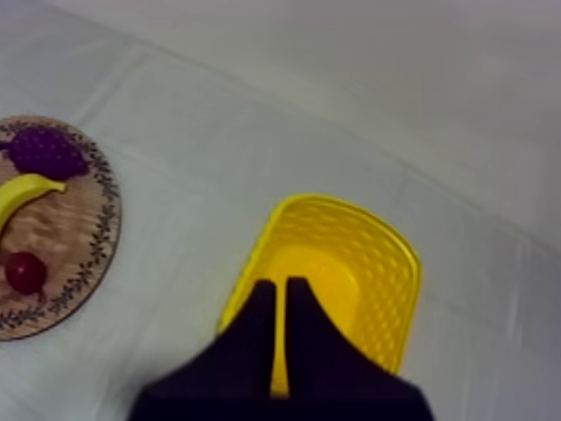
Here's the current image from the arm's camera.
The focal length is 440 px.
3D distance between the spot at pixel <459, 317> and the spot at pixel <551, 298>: 21 centimetres.
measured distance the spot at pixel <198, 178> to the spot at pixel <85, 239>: 17 centimetres.
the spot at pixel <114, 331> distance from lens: 45 centimetres.
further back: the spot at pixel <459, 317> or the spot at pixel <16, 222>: The spot at pixel <459, 317>.
